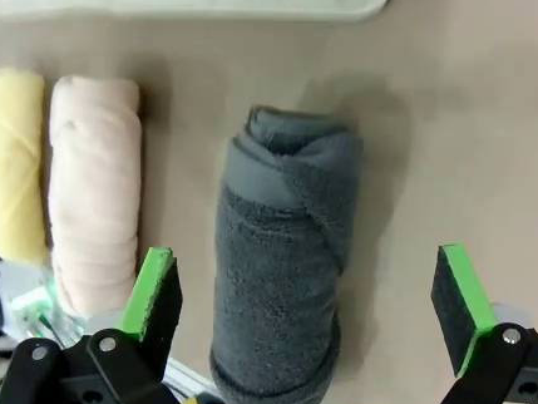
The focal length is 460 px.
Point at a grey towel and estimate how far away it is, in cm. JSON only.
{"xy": [284, 256], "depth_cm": 21.9}
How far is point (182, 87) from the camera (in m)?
0.341
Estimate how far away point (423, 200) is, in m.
0.257
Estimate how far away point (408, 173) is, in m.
0.259
